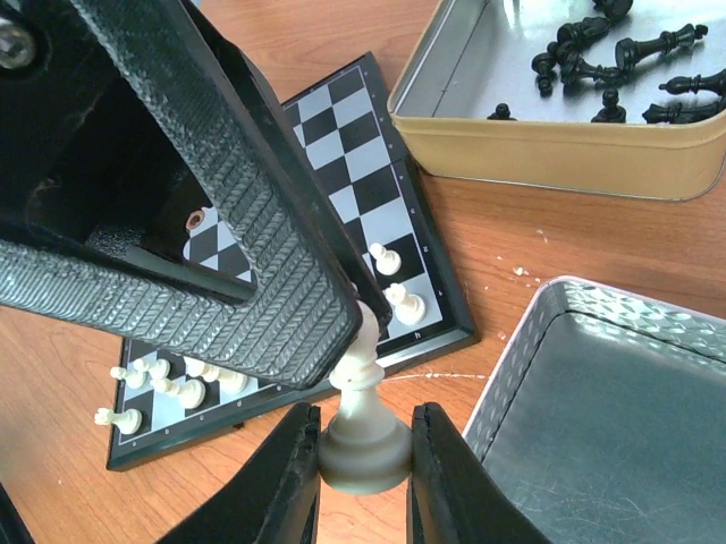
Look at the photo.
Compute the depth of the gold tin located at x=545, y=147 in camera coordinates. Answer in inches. The estimated depth of the gold tin located at x=545, y=147 from the camera is 9.4 in.
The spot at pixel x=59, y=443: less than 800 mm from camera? Yes
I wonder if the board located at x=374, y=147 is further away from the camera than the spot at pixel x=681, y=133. Yes
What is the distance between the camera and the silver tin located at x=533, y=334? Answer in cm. The camera sees the silver tin located at x=533, y=334 at a depth of 21.7 cm.
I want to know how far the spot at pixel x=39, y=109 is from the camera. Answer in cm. The camera sees the spot at pixel x=39, y=109 at a depth of 6.6 cm.
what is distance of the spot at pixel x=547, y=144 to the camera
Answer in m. Along the camera's viewing axis, the spot at pixel x=547, y=144 is 0.235 m out.
